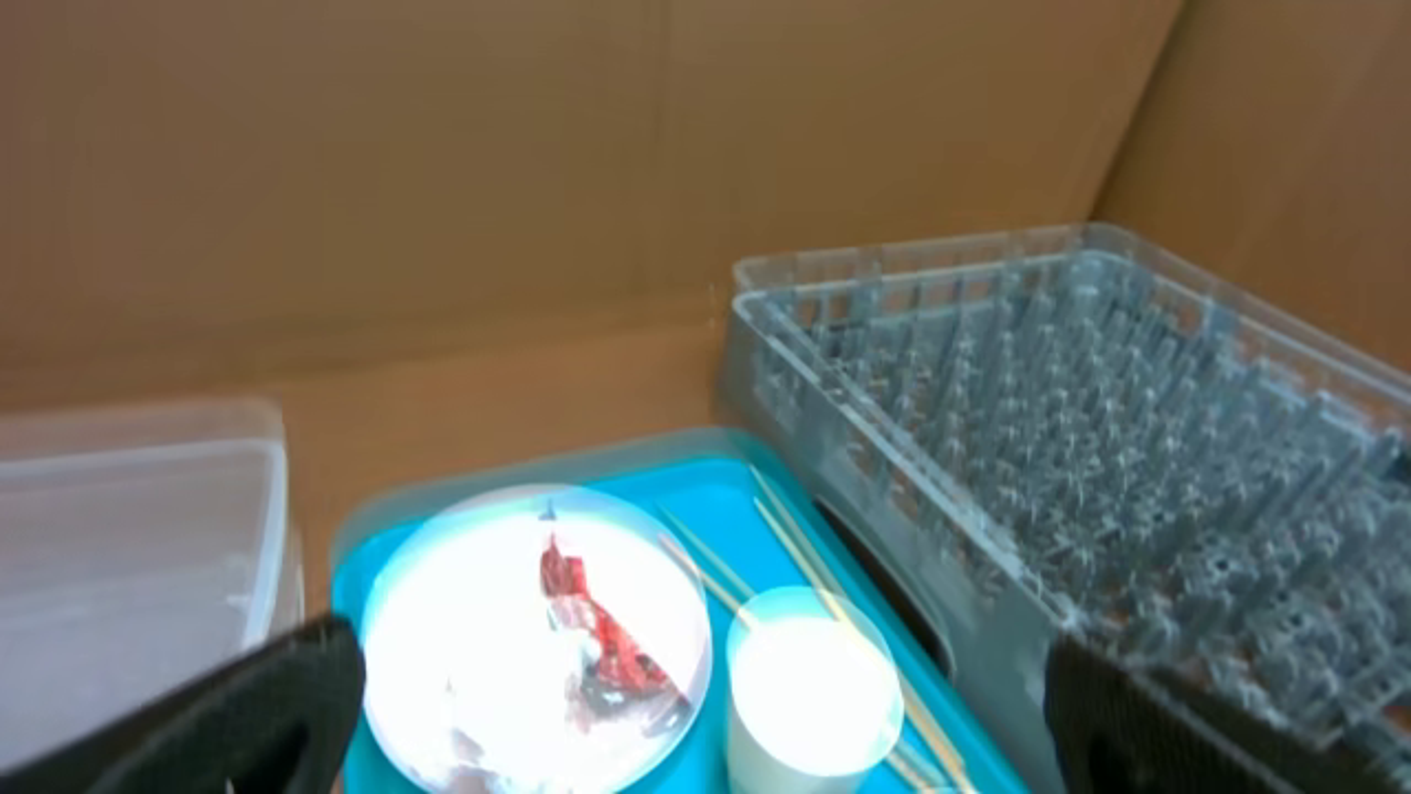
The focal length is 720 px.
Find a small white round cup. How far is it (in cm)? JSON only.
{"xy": [816, 687], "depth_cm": 32.2}
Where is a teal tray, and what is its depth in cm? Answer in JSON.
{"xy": [684, 470], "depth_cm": 53.9}
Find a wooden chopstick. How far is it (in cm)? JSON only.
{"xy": [816, 570], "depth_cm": 48.3}
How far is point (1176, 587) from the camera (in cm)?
49.8
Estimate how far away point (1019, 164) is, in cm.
84.2
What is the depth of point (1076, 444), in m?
0.628
